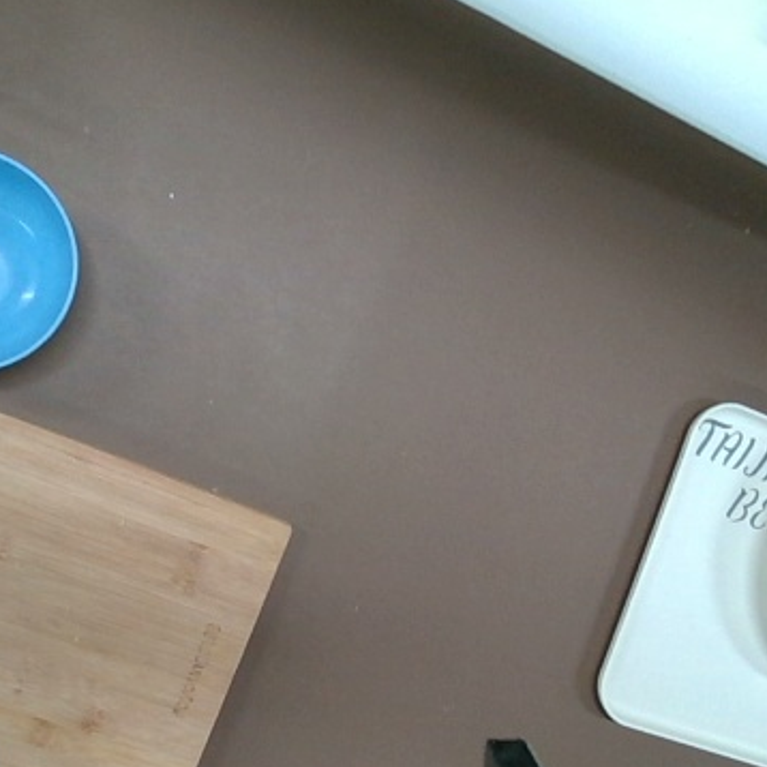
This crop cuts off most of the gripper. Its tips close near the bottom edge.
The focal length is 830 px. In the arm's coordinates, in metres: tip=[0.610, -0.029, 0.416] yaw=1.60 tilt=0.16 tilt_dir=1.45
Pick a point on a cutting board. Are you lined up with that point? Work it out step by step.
Cutting board: at (76, 611)
Spot straight below the gripper: (184, 468)
Offset right in the picture ≈ -0.077 m
Offset up in the picture ≈ -0.092 m
Picture right, in the arm's axes = (cos(yaw), sin(yaw)) = (cos(1.60), sin(1.60)) = (-0.029, 1.000)
Picture up, in the arm's axes = (-sin(yaw), cos(yaw)) = (-1.000, -0.029)
Move = offset right × picture right + offset up × picture up = -0.077 × (-0.029, 1.000) + (-0.092) × (-1.000, -0.029) = (0.094, -0.074) m
New position = tip + move = (0.610, -0.029) + (0.094, -0.074) = (0.704, -0.103) m
Distance to move = √(0.094² + (-0.074)²) = 0.120 m
Lined up (within 0.02 m)? 0.120 ≥ 0.02, so no
